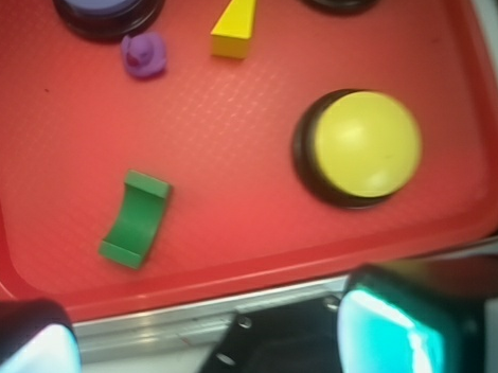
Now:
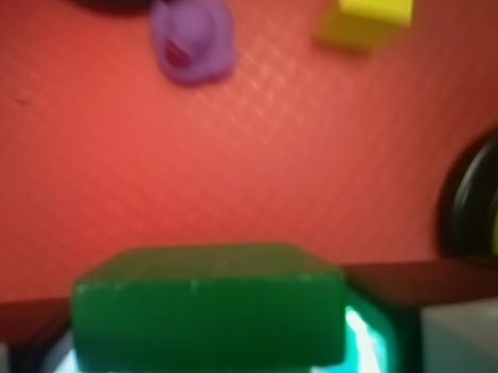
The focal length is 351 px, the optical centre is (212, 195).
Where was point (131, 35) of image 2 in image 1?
[111, 54]
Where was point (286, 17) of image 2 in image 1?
[195, 43]
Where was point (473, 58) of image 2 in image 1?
[305, 60]
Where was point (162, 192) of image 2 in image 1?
[127, 139]
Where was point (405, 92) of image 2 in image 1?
[264, 80]
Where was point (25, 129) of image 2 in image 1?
[49, 105]
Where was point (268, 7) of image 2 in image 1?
[185, 38]
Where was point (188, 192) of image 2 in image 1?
[141, 138]
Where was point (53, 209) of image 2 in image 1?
[63, 150]
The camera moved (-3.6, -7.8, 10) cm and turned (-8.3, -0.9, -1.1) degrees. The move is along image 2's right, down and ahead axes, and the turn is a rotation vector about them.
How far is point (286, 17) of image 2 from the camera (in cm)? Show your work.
In image 1: (195, 43)
Lens distortion: small
Corrected for the turn = (195, 43) rotated by (8.3, 0.9, 1.1) degrees = (203, -22)
Disparity in x = 203 - 286 = -83 px
Pixels from centre = 203 - 212 = -9 px
Depth = (focal length * move right - pixels from centre * move ahead) / disparity = (351 * (-3.6) - (-9) * 10) / (-83) = (-1263.6 - (-90)) / (-83) = -1173.6 / (-83) = 14.1 cm
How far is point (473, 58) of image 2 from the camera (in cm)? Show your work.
In image 1: (305, 60)
Lens distortion: too large to triangulate
Depth by eye: about 14.3 cm
